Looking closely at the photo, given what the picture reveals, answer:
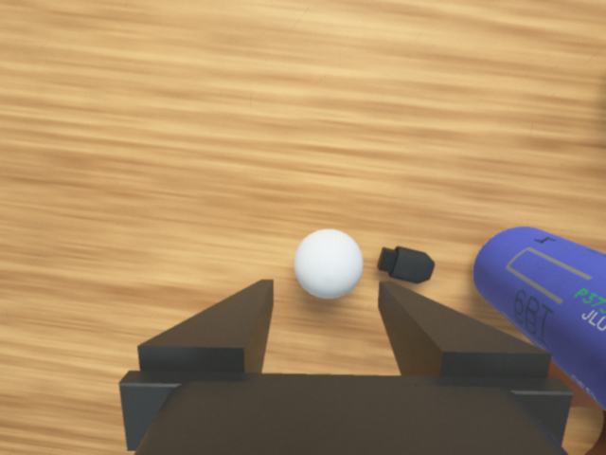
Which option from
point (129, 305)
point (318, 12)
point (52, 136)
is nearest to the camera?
point (318, 12)

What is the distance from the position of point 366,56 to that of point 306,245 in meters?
0.109

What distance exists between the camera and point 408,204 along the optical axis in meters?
0.201

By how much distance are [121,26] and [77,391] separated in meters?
0.251

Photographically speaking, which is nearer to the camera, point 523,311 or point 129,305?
point 523,311

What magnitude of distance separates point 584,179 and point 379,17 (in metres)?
0.150

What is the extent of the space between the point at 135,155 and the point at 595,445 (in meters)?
0.368

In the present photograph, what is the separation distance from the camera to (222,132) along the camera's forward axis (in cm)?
19.6

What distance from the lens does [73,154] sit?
0.204 metres

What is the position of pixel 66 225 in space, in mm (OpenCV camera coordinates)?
(-153, -2, 215)

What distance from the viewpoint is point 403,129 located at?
0.191 meters

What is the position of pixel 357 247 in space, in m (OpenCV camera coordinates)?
(0.030, 0.011, 0.184)

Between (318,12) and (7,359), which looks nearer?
(318,12)

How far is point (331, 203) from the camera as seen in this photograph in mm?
203

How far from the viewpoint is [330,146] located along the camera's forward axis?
0.195 m

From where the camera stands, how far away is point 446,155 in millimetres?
193

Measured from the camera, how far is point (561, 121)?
18.6 centimetres
